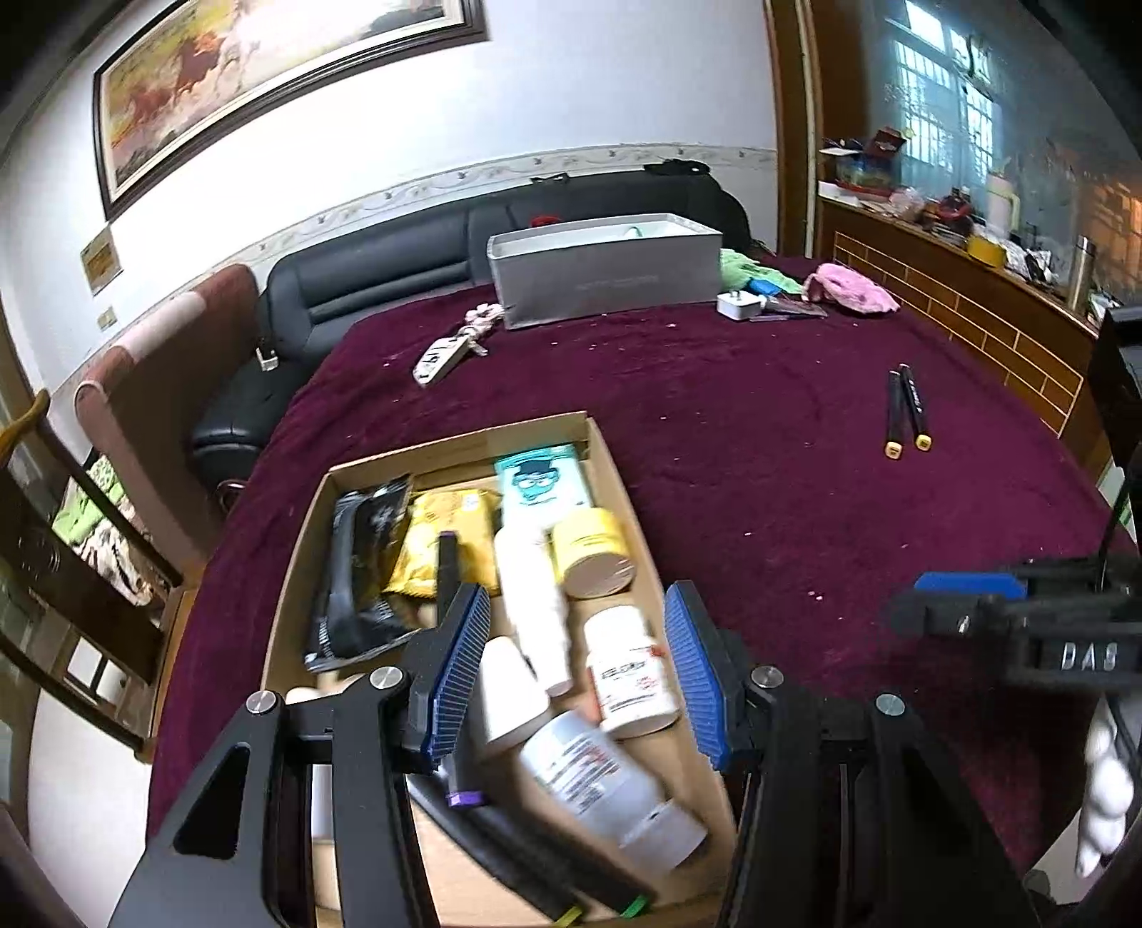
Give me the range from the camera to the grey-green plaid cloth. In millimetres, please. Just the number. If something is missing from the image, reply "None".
None
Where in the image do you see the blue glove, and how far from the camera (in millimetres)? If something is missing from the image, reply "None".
None
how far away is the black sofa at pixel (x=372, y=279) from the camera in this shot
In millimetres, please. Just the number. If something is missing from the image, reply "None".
1260
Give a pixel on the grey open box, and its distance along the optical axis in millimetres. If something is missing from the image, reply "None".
(x=607, y=279), 486 mm
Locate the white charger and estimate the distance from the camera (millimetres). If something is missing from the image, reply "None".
(x=735, y=307), 471 mm
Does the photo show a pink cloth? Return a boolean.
true
